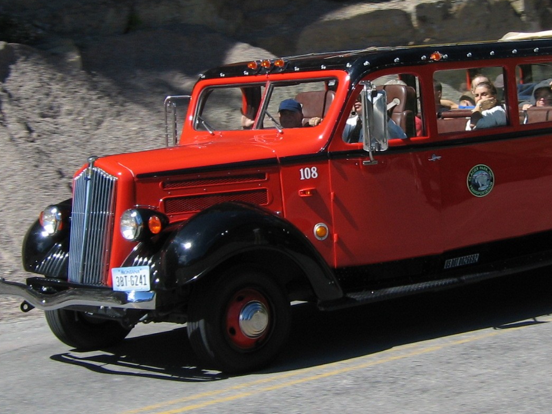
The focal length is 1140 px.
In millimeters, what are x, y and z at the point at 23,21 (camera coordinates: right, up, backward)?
(-3967, 2943, -18382)

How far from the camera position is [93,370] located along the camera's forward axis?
8351 mm

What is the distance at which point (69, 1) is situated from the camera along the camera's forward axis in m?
18.8

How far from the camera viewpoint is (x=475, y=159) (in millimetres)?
8818

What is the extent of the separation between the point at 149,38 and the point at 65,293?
36.7 feet

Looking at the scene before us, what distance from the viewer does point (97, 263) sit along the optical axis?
26.3ft

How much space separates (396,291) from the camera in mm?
8327

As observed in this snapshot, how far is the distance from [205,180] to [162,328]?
87.8 inches

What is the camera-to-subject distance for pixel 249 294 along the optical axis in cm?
781

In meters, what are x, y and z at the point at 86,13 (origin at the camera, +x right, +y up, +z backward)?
(-3.07, 3.16, -18.77)

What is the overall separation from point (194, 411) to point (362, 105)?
2497 millimetres

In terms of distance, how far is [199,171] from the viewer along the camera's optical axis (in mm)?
7938

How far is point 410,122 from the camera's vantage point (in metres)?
8.60

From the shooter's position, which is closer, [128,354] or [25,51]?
[128,354]

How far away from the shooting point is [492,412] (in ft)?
21.2

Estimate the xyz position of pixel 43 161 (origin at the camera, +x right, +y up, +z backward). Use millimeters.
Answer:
(-2829, 573, -14370)

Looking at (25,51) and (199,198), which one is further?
(25,51)

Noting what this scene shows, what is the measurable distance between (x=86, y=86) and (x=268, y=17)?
4.48 m

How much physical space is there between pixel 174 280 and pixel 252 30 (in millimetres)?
12901

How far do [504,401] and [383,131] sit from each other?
231 centimetres

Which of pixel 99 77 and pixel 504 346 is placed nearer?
pixel 504 346
